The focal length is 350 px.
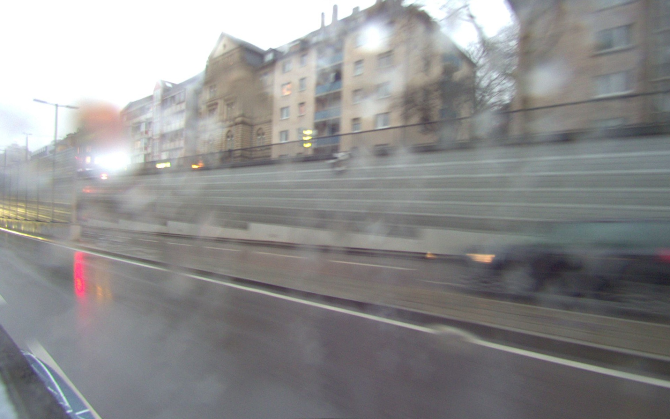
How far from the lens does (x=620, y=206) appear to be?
1026 cm

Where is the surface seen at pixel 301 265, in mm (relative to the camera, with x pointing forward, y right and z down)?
(18996, -1548, 3033)

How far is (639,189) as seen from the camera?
10.0m

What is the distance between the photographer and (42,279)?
330 inches

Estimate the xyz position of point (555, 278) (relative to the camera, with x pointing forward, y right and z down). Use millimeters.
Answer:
(5696, 3698, 1113)

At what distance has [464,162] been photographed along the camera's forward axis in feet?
43.8

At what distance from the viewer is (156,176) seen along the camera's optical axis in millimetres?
32096

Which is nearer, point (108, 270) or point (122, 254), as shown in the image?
point (108, 270)

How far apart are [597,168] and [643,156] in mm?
1074

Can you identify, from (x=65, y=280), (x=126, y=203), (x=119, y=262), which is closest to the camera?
(x=65, y=280)

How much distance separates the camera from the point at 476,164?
13.0 m

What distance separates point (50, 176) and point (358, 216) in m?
20.8

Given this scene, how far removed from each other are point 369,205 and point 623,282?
37.5ft

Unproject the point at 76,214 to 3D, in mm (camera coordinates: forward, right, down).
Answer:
(19083, -13875, 310)

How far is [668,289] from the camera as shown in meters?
4.84

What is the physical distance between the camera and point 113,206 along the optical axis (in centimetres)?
3958

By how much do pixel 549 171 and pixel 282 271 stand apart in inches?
544

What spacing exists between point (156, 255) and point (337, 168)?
30.2 ft

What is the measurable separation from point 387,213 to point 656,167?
8.87 m

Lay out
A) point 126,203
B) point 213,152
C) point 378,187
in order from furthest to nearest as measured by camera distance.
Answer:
point 213,152, point 126,203, point 378,187

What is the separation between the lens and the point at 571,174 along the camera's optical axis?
36.4 feet

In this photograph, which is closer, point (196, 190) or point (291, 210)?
point (291, 210)

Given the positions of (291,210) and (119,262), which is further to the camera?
(291,210)
